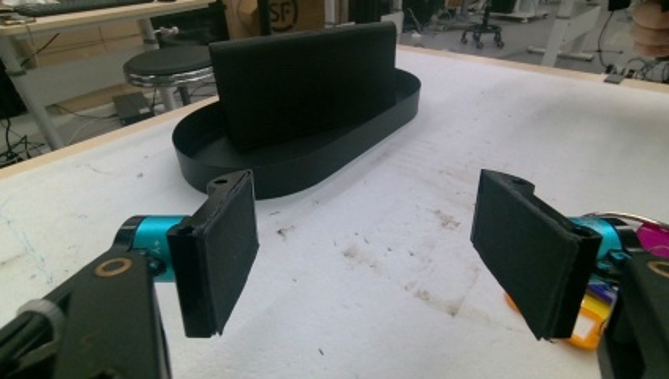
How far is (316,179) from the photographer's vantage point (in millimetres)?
281

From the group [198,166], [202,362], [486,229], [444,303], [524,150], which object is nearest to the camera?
[486,229]

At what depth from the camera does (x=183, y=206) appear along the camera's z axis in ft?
0.87

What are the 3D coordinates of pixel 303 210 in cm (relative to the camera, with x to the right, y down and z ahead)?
(-2.3, 1.6, 25.7)

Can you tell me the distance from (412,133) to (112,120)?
6.972ft

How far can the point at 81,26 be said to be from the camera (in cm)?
111.6

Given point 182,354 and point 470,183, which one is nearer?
point 182,354

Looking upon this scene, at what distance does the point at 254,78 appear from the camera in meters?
0.31

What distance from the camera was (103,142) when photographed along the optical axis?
380 millimetres

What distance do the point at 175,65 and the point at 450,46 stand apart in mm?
2687

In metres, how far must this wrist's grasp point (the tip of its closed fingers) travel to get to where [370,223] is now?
0.13

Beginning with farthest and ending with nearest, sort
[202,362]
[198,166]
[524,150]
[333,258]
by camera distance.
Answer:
[524,150], [198,166], [333,258], [202,362]

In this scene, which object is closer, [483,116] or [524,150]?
[524,150]

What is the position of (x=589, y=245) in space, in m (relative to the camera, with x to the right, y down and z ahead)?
(0.051, 0.011, 0.068)

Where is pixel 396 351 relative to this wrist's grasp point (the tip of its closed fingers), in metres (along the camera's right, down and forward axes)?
(0.021, 0.071, 0.052)

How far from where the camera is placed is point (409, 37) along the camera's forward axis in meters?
3.29

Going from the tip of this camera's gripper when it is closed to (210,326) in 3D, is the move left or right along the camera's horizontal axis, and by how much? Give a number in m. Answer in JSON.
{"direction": "left", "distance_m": 0.038}

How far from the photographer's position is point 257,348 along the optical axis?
169mm

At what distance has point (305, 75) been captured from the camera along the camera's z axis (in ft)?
1.08

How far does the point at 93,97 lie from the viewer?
2.06m

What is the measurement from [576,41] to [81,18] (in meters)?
3.26

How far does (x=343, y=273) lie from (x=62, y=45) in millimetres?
1783

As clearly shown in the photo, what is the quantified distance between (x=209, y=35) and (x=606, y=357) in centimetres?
296.6

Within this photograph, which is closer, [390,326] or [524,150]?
[390,326]

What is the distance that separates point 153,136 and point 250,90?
0.441ft

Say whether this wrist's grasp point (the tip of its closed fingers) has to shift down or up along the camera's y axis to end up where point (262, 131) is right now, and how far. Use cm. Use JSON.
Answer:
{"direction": "up", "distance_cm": 6.3}

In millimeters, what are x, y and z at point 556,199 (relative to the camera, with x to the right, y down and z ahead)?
(170, 8, 261)
